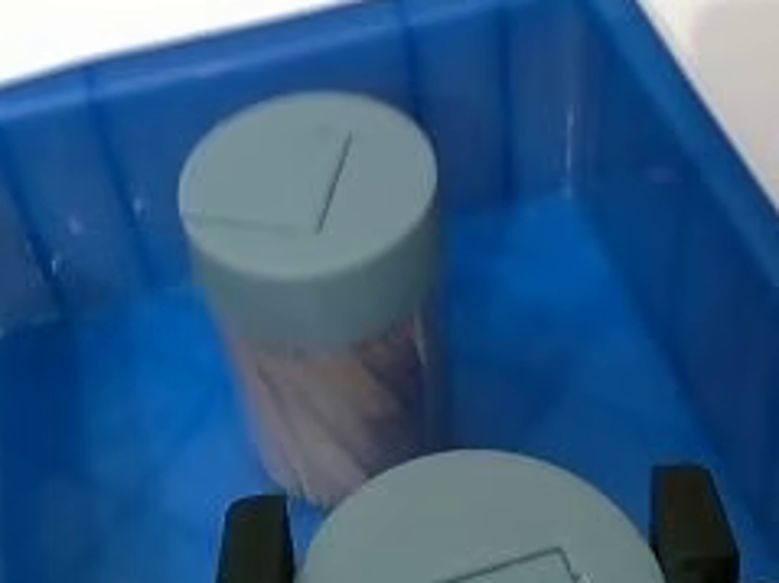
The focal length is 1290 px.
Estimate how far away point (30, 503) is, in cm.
27.5
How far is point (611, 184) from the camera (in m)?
0.311
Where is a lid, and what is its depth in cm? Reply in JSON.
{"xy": [308, 193], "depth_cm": 22.8}
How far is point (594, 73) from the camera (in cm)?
30.5
